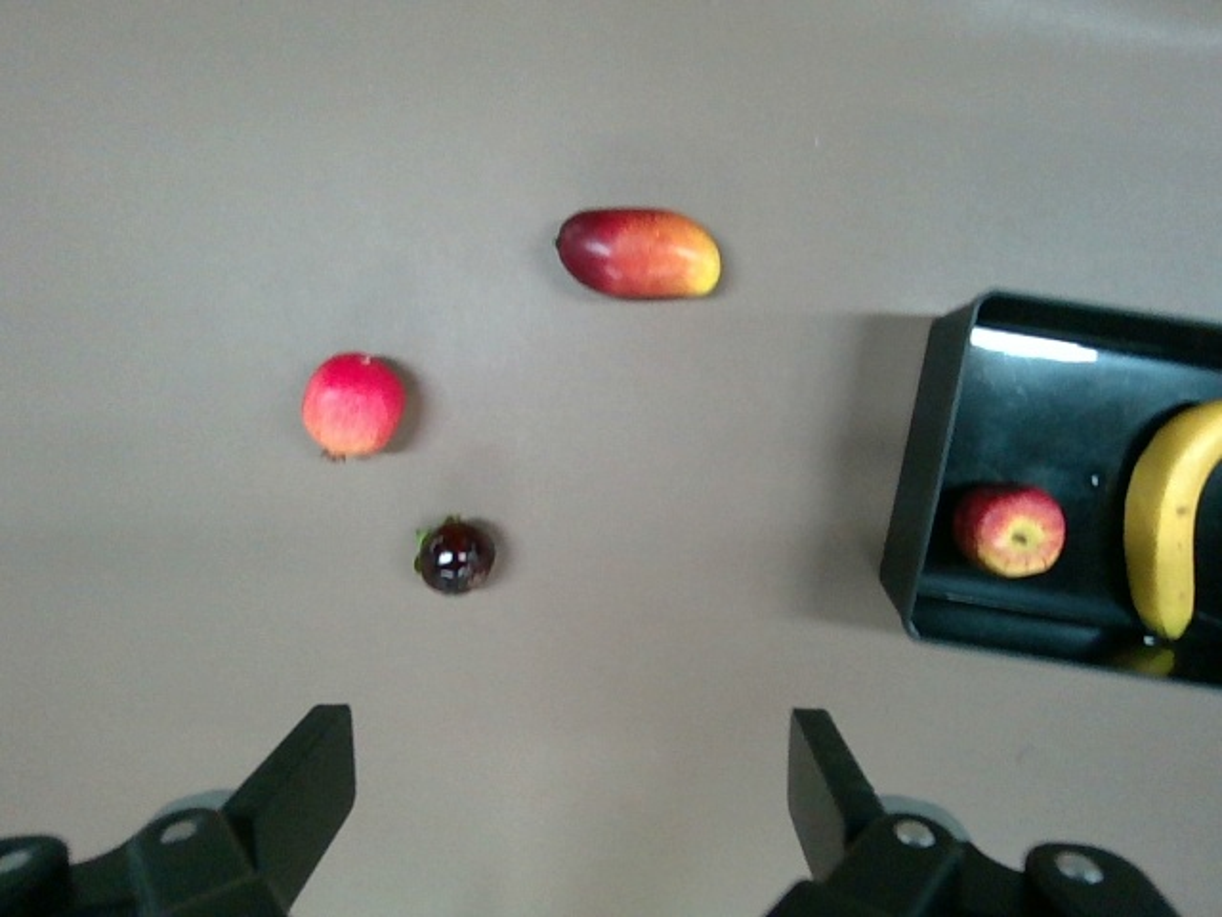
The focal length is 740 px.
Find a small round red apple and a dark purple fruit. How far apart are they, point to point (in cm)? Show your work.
Small round red apple: at (1007, 524), depth ~ 52.5 cm
Dark purple fruit: at (455, 554), depth ~ 57.9 cm
Offset in the image plane ~ 40.6 cm
Depth offset = 57.9 - 52.5 = 5.4 cm
Distance = sqrt(offset in the image plane**2 + depth offset**2) = sqrt(40.6**2 + 5.4**2) = 41.0 cm
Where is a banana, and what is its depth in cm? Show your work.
Position in the image: (1180, 457)
Opposite edges: (1147, 623), (1186, 409)
Size in the image = sqrt((1186 - 1147)**2 + (623 - 409)**2) = 218 px
Physical size ~ 16.5 cm
Depth = focal length * physical size / size in the image = 740 * 16.5 / 218 = 56.0 cm
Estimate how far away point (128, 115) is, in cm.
59.5
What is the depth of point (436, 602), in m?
0.64
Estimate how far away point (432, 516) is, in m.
0.62
